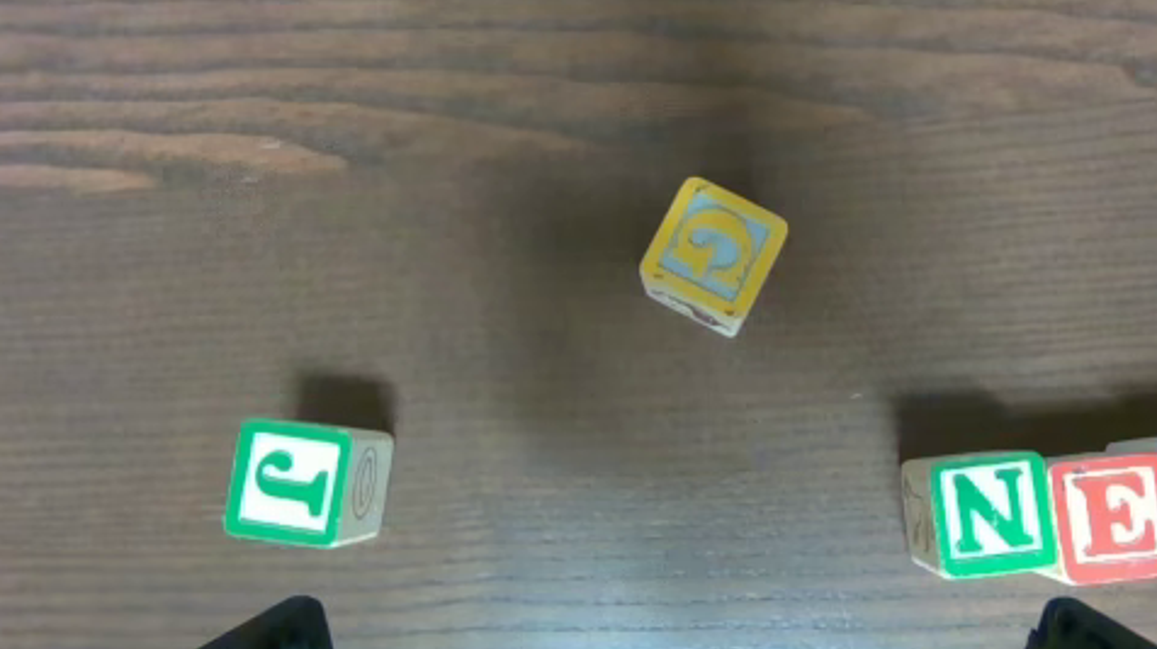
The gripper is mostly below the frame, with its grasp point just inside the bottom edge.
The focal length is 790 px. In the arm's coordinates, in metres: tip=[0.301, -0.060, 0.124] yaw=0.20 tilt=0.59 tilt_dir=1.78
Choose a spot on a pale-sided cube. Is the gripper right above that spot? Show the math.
Pale-sided cube: at (309, 472)
Where the gripper would land: (673, 547)
Gap right in the image ≈ -0.093 m
Gap up in the image ≈ 0.020 m
Image right, in the arm's axes = (cos(yaw), sin(yaw)) = (cos(0.20), sin(0.20)) = (0.980, 0.199)
Image up, in the arm's axes = (-sin(yaw), cos(yaw)) = (-0.199, 0.980)
Move = gap right · image right + gap up · image up = -0.093 · (0.980, 0.199) + 0.020 · (-0.199, 0.980) = (-0.095, 0.001) m
New position = tip + move = (0.301, -0.060) + (-0.095, 0.001) = (0.206, -0.059) m
Distance to move = √((-0.095)² + 0.001²) = 0.095 m
Lined up (within 0.02 m)? 0.095 ≥ 0.02, so no
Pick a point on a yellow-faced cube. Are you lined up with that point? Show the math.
Yellow-faced cube: at (720, 239)
Where the gripper would land: (673, 547)
Gap right in the image ≈ 0.012 m
Gap up in the image ≈ 0.081 m
Image right, in the arm's axes = (cos(yaw), sin(yaw)) = (cos(0.20), sin(0.20)) = (0.980, 0.199)
Image up, in the arm's axes = (-sin(yaw), cos(yaw)) = (-0.199, 0.980)
Move = gap right · image right + gap up · image up = 0.012 · (0.980, 0.199) + 0.081 · (-0.199, 0.980) = (-0.004, 0.082) m
New position = tip + move = (0.301, -0.060) + (-0.004, 0.082) = (0.297, 0.022) m
Distance to move = √((-0.004)² + 0.082²) = 0.082 m
Lined up (within 0.02 m)? 0.082 ≥ 0.02, so no
